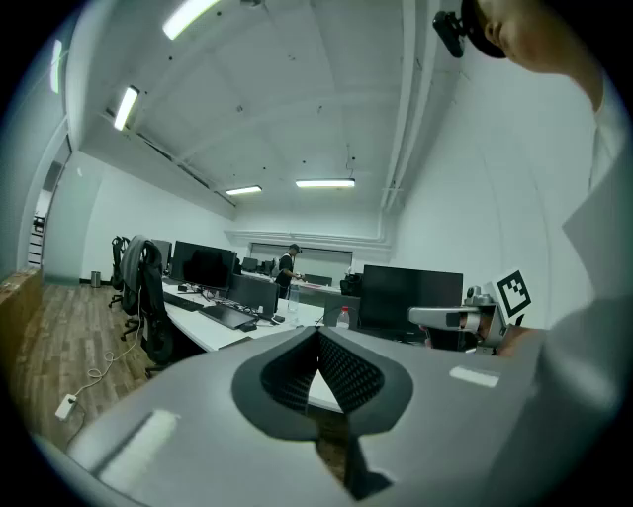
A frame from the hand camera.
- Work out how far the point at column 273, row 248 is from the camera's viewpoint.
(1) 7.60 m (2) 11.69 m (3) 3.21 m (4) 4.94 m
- (4) 4.94 m
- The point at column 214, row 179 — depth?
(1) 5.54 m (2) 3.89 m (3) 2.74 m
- (2) 3.89 m
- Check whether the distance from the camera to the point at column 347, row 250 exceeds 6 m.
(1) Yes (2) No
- (2) No
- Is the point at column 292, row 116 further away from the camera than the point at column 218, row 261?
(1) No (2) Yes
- (2) Yes
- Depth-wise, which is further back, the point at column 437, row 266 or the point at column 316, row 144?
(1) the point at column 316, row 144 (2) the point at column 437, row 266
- (1) the point at column 316, row 144
